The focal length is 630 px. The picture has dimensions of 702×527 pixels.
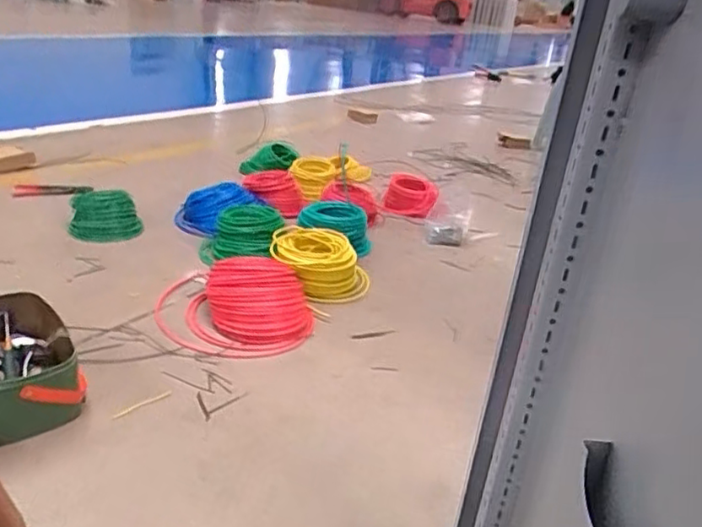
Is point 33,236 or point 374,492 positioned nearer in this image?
point 374,492

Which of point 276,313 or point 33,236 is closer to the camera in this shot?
point 276,313

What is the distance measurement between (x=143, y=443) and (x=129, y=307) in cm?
59.4

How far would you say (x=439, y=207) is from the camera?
2.126m

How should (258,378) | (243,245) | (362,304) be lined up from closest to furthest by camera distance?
1. (258,378)
2. (362,304)
3. (243,245)

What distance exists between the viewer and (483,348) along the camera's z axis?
1.466 m

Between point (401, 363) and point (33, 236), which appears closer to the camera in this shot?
point (401, 363)

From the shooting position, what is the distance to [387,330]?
1.517 metres

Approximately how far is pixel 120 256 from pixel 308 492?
1.076 meters

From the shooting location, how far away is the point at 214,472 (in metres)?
1.069

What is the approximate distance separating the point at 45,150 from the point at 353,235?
1377 mm

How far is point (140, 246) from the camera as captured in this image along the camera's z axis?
185.9 cm

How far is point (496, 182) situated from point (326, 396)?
1.717m

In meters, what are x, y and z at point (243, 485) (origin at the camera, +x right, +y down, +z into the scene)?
(-0.182, 0.374, 1.051)

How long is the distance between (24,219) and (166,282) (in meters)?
0.577

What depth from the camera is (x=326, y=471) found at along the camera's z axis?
110.1cm

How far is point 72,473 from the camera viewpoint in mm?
1026

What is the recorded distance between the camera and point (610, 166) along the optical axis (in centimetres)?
41.2

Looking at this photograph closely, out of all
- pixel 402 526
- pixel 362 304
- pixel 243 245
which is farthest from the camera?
pixel 243 245

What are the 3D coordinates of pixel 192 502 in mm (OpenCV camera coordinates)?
(-258, 390, 1009)

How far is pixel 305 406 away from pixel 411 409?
22.3 cm

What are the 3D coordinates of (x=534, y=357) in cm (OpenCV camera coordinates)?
(13.8, 7.1, 47.9)

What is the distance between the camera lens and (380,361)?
1.405 metres
